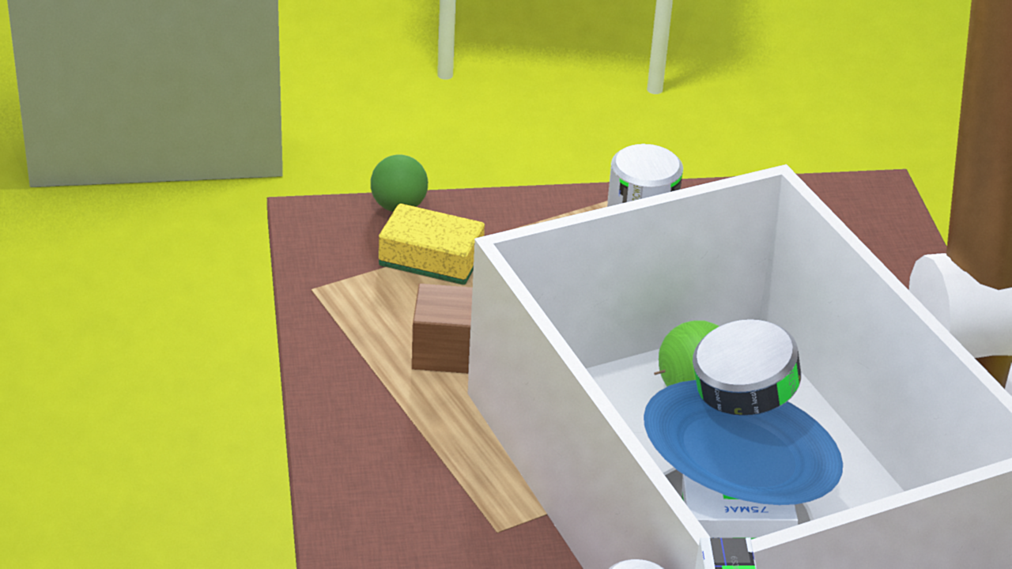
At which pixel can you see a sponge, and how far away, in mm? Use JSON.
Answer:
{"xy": [429, 243], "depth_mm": 1870}

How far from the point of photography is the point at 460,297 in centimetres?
177.7

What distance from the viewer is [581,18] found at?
3813 mm

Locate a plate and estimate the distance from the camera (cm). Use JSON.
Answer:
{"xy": [744, 448], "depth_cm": 159.9}

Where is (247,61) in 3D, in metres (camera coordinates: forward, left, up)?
(3.206, 0.412, 0.357)

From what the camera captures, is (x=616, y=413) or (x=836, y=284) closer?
(x=616, y=413)

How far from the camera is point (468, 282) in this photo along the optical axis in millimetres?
1885

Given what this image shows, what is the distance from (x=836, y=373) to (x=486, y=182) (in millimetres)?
1677

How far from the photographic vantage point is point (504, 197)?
6.556 ft

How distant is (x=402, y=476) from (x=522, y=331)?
0.568 feet

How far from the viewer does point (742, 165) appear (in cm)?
344.8

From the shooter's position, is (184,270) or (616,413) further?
(184,270)

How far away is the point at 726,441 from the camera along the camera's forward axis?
5.255ft

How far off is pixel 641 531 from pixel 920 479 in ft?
0.994

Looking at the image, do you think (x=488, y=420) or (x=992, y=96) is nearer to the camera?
(x=992, y=96)

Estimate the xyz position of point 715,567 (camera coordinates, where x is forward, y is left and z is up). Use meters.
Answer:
(1.329, -0.138, -0.188)

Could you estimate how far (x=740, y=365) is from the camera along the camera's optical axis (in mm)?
1603

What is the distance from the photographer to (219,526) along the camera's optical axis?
8.888ft

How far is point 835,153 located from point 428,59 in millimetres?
759
